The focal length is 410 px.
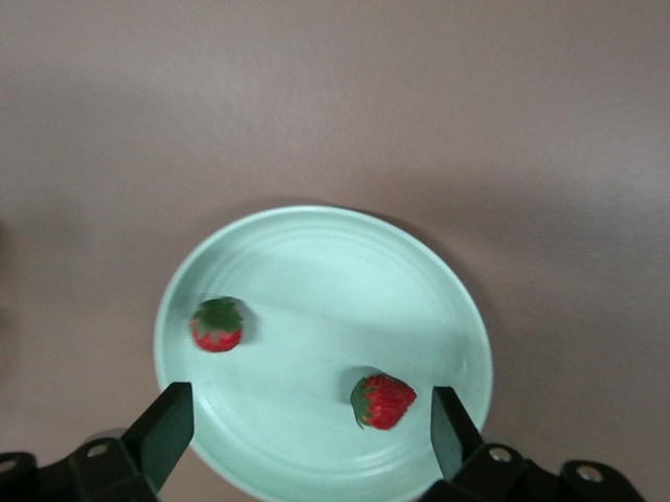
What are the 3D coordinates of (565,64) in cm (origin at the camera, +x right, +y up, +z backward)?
(12.3, 10.3, -21.7)

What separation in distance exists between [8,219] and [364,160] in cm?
25.2

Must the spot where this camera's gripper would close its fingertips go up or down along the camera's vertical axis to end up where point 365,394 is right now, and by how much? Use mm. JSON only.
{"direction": "down", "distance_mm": 24}

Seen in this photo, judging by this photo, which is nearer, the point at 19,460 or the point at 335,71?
the point at 19,460

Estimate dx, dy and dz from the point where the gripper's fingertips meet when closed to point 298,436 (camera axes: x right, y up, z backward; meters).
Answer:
(-0.017, -0.064, -0.116)

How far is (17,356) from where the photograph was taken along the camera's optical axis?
307 mm

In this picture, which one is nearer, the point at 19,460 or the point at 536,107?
the point at 19,460

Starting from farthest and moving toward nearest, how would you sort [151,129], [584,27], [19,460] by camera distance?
[151,129]
[584,27]
[19,460]

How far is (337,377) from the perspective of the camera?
10.57 inches

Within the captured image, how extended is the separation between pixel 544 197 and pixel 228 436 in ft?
0.841

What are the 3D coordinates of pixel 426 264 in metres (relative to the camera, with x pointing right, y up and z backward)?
(0.050, -0.005, -0.231)

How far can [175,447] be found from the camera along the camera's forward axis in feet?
0.442

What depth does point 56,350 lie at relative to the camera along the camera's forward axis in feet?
0.988

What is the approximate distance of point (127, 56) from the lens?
246 mm

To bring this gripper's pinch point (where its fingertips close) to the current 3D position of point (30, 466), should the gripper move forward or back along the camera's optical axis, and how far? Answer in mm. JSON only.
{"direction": "back", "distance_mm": 67}

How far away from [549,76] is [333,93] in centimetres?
11.9

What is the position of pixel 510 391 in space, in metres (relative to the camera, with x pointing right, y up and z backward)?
(0.112, -0.088, -0.262)

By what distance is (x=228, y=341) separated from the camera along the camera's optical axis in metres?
0.250

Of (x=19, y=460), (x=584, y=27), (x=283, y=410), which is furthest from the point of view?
(x=283, y=410)

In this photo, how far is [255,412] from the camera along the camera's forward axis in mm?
281

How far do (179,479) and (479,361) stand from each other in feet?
0.810

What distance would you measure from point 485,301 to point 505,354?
38mm

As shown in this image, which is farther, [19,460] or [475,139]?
[475,139]

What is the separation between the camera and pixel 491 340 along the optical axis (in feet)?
0.840

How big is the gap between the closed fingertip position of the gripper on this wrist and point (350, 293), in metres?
0.100

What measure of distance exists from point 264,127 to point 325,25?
66mm

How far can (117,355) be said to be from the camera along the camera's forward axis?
295 mm
